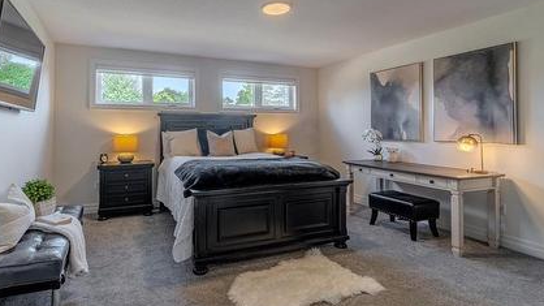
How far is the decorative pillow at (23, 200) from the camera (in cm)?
218.9
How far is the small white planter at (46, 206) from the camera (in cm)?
254.1
